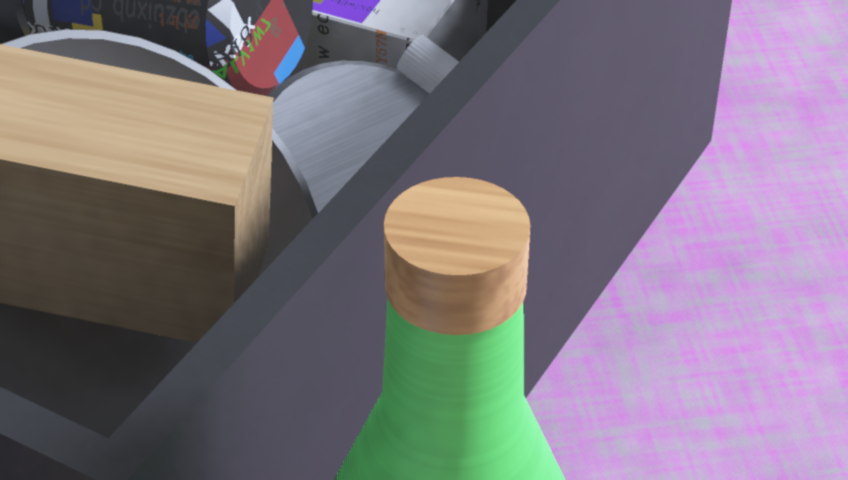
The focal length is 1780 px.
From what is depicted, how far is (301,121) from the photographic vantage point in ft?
2.10

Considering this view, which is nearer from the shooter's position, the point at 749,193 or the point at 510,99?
the point at 510,99

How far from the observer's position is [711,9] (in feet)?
2.23

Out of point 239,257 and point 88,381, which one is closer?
point 239,257

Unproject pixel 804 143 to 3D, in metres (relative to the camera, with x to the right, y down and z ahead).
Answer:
(0.161, -0.041, 0.753)

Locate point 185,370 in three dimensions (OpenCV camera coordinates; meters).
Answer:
(-0.056, 0.031, 0.418)

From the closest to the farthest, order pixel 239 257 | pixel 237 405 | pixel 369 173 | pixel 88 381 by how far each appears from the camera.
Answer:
1. pixel 237 405
2. pixel 369 173
3. pixel 239 257
4. pixel 88 381

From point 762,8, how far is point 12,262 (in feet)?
1.39

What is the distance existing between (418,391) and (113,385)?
0.697ft

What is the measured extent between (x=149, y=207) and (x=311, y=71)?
16.7 cm

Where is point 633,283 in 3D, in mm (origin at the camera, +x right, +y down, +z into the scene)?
(81, 17, 689)

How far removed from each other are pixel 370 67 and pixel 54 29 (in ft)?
0.38

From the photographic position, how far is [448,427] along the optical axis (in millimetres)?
384

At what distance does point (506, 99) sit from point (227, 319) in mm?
129

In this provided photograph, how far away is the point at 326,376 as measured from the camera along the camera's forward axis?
1.550 ft

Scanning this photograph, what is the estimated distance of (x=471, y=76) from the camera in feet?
1.65

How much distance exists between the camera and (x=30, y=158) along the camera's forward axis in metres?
0.49

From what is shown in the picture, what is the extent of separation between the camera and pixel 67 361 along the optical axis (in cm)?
56.3

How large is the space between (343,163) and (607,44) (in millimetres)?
109

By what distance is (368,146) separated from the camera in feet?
2.10

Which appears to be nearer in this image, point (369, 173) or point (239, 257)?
point (369, 173)

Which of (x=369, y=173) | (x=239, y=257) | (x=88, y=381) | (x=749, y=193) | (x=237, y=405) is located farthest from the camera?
(x=749, y=193)

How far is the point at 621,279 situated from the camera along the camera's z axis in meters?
0.69
